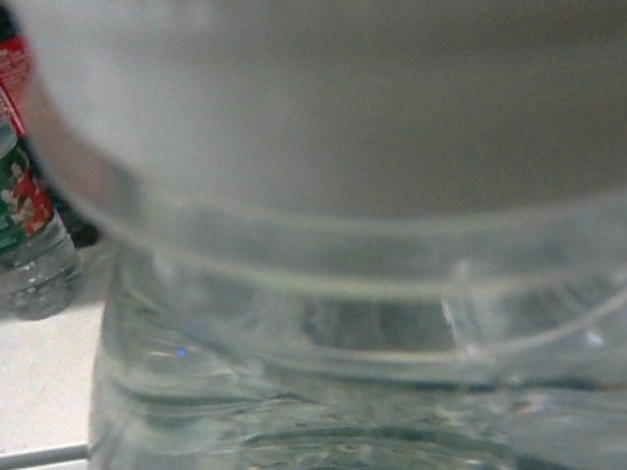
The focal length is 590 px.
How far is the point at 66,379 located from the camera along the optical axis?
0.360 m

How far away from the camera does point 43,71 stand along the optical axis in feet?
1.067

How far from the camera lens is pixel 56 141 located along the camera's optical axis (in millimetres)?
337

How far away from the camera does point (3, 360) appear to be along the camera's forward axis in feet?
1.246

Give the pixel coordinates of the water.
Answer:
(385, 434)

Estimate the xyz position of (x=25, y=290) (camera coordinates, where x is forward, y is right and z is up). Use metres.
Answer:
(0.379, -0.191, -0.037)

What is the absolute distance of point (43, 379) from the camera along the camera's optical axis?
0.363 metres

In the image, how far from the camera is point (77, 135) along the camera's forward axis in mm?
331

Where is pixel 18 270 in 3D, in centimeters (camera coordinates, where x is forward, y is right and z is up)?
(36.9, -19.0, -2.3)

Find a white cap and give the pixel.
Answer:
(370, 52)

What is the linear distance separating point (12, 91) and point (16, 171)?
0.179ft

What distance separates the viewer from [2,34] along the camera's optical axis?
361 millimetres

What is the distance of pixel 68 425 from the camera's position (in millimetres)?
331
